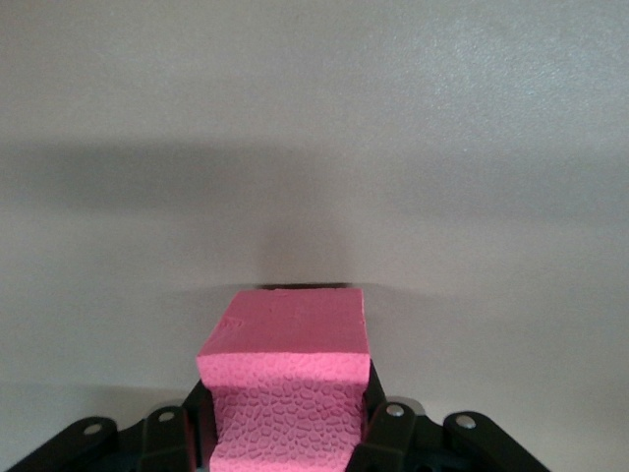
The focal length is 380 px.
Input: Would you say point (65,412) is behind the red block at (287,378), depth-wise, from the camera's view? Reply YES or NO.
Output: YES.
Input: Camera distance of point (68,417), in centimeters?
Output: Its depth is about 21.5 cm.
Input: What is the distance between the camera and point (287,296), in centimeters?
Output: Roughly 17.3 cm.
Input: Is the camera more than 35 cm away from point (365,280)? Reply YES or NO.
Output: NO.
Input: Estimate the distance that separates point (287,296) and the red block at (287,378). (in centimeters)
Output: Somewhere around 5.0 cm.
